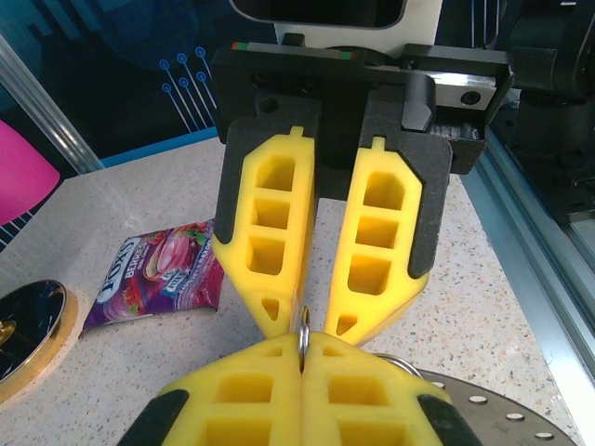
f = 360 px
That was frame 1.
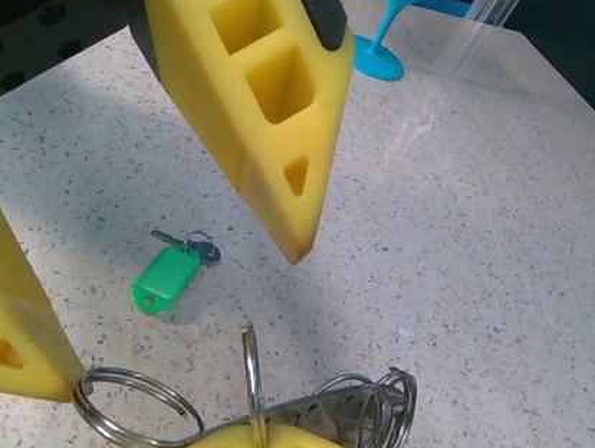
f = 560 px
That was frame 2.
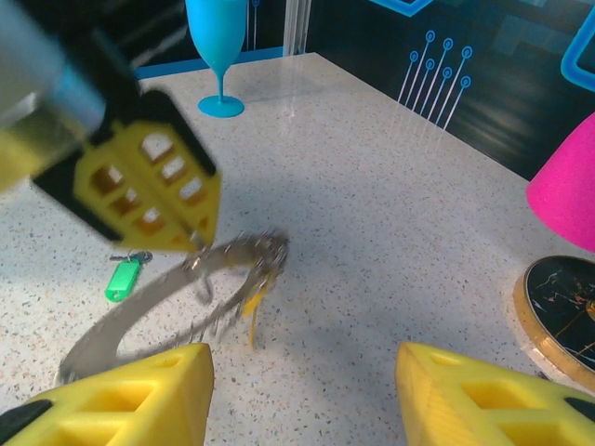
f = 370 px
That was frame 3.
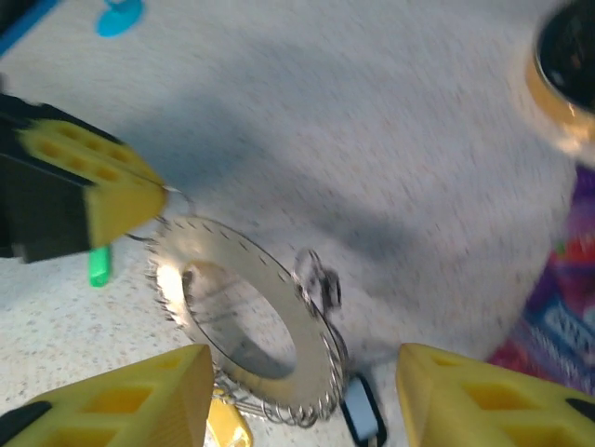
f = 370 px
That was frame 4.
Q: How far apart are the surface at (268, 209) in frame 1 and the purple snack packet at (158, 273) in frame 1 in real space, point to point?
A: roughly 307 millimetres
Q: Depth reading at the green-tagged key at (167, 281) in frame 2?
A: That's 279 millimetres.
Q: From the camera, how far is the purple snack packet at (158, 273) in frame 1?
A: Depth: 375 millimetres.
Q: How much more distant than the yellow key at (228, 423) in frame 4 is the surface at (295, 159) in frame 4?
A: About 79 millimetres.
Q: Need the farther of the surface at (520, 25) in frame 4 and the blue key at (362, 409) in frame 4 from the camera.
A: It would be the surface at (520, 25) in frame 4.
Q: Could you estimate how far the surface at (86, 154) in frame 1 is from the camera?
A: The camera is 764 millimetres from the surface at (86, 154) in frame 1.
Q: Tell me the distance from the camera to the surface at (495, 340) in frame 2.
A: I'd say 352 millimetres.
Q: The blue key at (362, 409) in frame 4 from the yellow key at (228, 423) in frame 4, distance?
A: ~89 millimetres
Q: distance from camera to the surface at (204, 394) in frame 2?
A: 252 millimetres, roughly.
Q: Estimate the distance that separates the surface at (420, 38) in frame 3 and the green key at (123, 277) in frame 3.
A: Approximately 589 millimetres.
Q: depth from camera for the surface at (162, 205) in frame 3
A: About 137 millimetres.
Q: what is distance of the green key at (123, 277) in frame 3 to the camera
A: It's 341 millimetres away.
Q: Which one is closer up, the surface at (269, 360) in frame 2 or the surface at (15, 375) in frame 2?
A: Closer: the surface at (15, 375) in frame 2
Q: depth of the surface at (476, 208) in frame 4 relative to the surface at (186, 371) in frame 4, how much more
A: My estimate is 186 millimetres.
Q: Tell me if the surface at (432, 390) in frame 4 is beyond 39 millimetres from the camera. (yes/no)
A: yes
